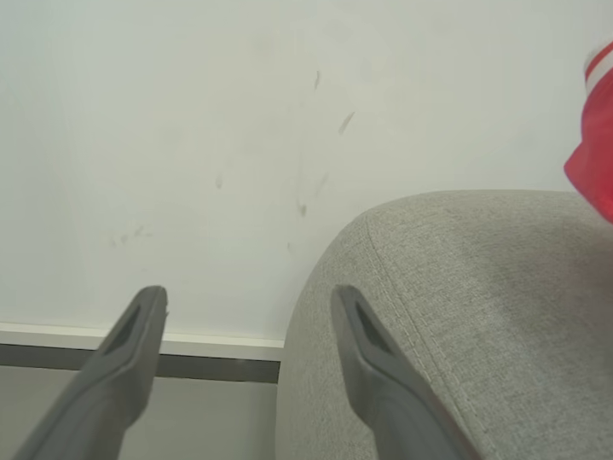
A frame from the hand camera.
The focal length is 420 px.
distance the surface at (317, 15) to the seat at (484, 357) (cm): 32.8
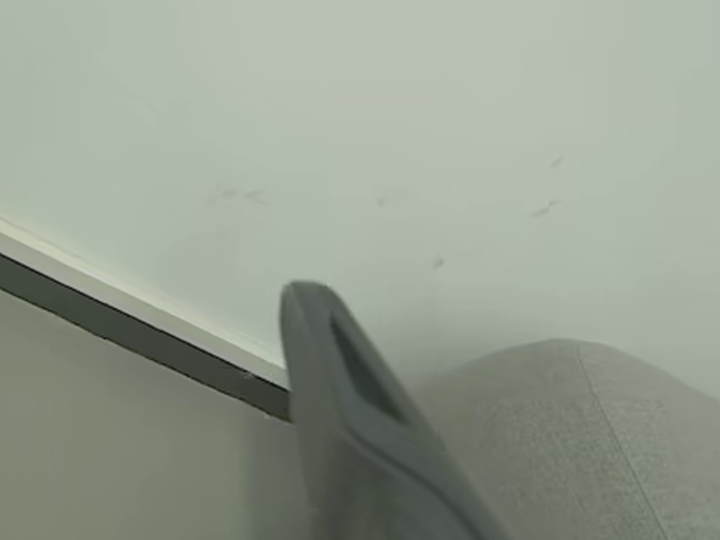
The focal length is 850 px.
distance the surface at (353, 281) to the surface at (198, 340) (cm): 15.4
